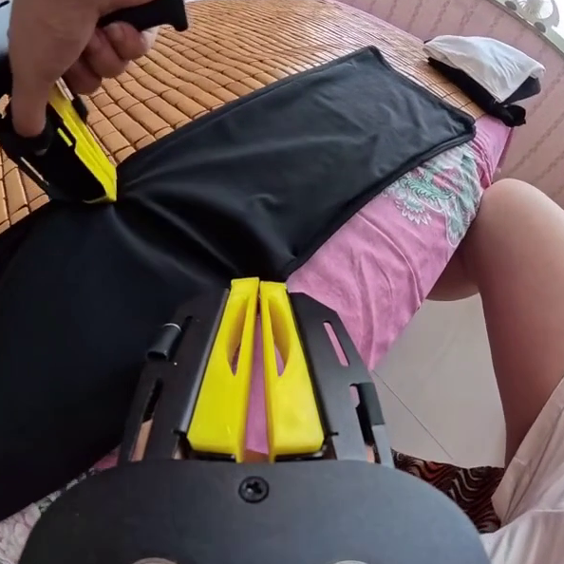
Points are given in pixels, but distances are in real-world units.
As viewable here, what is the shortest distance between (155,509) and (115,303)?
0.160 meters

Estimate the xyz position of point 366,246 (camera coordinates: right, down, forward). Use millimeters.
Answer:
(78, -32, 237)

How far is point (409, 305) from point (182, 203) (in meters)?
0.233

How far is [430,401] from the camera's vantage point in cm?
76.0

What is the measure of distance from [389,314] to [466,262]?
25.3cm

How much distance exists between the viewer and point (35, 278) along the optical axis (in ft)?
0.515

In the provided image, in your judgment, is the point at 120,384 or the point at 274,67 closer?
the point at 120,384

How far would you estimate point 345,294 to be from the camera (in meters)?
0.214

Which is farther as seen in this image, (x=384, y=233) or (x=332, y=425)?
(x=384, y=233)

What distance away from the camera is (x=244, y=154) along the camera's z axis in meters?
0.248

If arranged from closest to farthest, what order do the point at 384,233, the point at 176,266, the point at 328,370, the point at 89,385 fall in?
the point at 328,370 < the point at 89,385 < the point at 176,266 < the point at 384,233

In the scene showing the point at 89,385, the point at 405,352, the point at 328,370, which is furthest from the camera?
the point at 405,352

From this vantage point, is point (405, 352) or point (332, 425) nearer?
point (332, 425)

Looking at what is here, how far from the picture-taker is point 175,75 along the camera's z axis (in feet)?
1.048

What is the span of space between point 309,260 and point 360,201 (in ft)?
0.292

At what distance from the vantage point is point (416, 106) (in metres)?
0.363

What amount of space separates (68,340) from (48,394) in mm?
42

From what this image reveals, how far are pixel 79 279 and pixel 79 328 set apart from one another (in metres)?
0.038

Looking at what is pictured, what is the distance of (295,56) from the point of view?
15.33 inches

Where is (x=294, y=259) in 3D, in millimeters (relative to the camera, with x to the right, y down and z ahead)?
(10, -17, 208)

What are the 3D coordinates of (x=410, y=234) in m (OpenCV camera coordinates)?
(0.134, -0.049, 0.258)

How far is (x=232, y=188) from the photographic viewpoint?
22.5 centimetres

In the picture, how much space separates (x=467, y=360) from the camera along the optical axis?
2.781 ft
